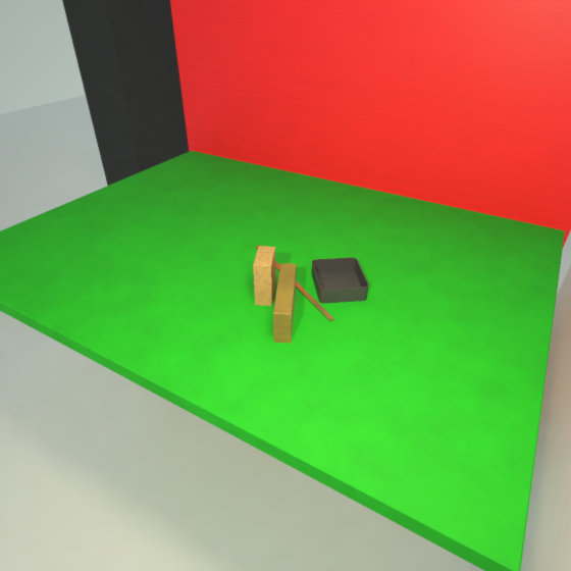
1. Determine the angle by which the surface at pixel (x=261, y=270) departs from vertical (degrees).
2
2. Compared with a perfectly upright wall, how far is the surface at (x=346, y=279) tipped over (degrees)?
90
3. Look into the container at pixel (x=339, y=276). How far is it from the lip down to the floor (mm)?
29
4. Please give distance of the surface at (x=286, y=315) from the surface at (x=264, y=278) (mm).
105
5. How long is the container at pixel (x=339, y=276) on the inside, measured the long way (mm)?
100
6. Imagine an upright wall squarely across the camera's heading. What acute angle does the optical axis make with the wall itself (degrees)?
55
